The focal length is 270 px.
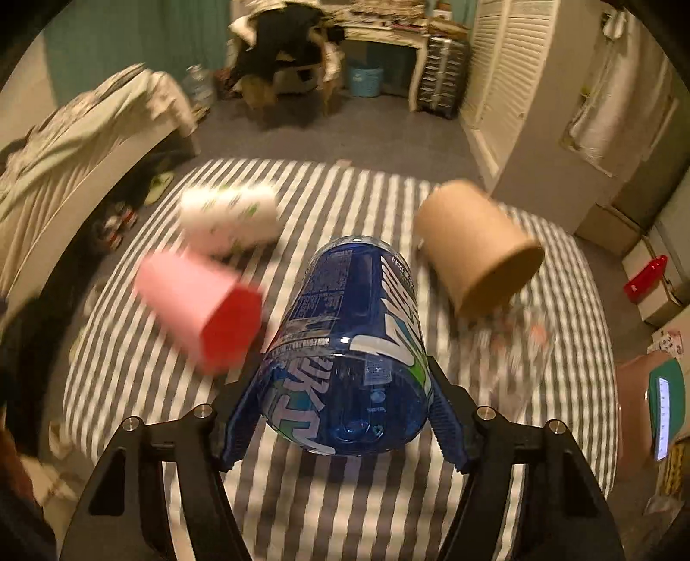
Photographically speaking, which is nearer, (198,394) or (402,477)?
(402,477)

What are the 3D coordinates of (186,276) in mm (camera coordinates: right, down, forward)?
(-100, -8, 146)

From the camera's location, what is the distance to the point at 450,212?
184mm

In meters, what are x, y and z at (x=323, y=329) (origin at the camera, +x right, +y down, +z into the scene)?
(-0.007, 0.013, 0.083)

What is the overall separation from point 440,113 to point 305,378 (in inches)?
94.15

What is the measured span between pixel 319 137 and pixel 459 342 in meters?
1.546

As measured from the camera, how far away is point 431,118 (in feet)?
5.615

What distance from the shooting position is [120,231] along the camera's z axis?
916mm

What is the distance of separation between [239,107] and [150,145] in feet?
3.885

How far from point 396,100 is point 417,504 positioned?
2.590m

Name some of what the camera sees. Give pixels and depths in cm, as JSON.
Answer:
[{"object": "checked table", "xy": [328, 496], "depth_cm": 13.1}, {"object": "blue cup", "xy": [349, 345], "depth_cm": 7.7}]

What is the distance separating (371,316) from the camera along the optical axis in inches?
3.50

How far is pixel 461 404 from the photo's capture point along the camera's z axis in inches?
2.99

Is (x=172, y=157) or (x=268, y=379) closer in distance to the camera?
(x=268, y=379)

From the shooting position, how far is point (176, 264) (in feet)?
0.503

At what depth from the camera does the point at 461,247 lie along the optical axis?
171 mm

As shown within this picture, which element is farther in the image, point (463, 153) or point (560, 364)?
point (463, 153)

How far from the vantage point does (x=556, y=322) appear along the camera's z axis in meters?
0.208
